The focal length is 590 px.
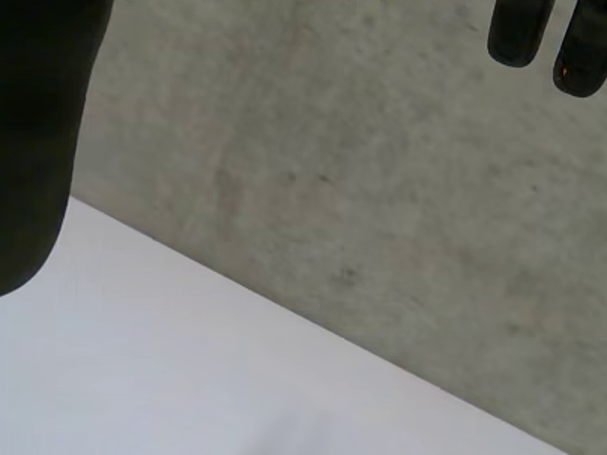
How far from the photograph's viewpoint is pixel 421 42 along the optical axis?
0.648 meters

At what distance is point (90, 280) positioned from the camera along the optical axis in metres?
0.614

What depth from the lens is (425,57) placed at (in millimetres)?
649

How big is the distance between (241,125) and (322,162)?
0.110 m

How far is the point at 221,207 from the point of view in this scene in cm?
74.5

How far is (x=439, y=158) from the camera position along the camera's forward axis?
2.178 feet

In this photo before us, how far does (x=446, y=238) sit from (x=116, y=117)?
0.438 m

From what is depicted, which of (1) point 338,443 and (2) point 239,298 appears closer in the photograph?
(1) point 338,443

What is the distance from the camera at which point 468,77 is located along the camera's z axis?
64.1 centimetres

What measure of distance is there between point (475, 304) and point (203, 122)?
15.46 inches

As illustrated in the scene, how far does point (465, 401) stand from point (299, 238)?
278 mm

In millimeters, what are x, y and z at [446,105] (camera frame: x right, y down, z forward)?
(161, -136, 652)

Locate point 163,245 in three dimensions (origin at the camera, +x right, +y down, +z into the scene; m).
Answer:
(-0.177, 0.023, 0.766)

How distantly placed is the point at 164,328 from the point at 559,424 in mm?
463

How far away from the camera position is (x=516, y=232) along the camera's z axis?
2.148 ft

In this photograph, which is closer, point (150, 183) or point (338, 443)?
point (338, 443)

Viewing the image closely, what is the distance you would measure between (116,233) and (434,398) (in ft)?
1.411

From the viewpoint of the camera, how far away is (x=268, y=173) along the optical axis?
0.722m

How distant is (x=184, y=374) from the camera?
0.526 m

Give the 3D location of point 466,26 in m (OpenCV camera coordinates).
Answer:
(0.179, -0.221, 0.632)
